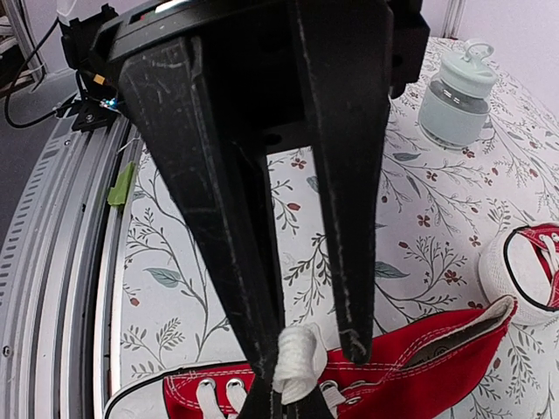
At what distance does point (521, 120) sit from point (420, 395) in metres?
0.463

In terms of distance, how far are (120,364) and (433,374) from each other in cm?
20.8

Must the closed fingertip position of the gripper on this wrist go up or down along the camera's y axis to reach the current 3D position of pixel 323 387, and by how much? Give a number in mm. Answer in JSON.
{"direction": "down", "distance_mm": 33}

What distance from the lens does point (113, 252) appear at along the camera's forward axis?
9.95 inches

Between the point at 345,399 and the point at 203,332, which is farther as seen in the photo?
the point at 203,332

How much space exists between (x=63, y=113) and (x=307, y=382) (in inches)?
20.49

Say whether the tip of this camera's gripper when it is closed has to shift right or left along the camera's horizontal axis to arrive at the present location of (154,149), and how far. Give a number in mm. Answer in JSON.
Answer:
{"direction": "left", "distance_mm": 28}

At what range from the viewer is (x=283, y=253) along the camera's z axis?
23.3cm

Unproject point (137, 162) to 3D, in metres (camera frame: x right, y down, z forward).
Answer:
(-0.166, -0.052, 0.315)

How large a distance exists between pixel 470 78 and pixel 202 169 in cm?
29.8

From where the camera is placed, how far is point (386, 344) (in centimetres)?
13.3

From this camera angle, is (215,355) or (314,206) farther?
(314,206)

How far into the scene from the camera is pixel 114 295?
22.4cm

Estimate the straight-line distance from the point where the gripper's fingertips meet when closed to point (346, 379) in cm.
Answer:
5.4

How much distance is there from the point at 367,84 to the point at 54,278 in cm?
29.1

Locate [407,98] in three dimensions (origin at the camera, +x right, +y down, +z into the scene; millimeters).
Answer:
(178, -154, 375)

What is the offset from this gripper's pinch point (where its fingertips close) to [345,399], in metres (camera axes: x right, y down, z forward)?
(0.030, 0.040, 0.027)

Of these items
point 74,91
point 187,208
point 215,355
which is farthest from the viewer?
point 74,91

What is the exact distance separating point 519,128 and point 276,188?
39.2 centimetres

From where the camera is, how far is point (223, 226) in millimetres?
58

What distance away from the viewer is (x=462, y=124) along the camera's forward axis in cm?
27.1

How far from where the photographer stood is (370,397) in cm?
12.5

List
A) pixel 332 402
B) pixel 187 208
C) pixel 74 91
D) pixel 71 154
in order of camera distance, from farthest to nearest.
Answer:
pixel 74 91 > pixel 71 154 > pixel 332 402 > pixel 187 208

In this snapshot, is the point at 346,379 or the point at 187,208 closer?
the point at 187,208

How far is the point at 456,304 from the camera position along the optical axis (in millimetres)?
199

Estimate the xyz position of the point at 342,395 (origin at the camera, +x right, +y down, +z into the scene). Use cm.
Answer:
(3.0, 9.0, 12.1)

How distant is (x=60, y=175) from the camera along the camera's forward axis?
293 millimetres
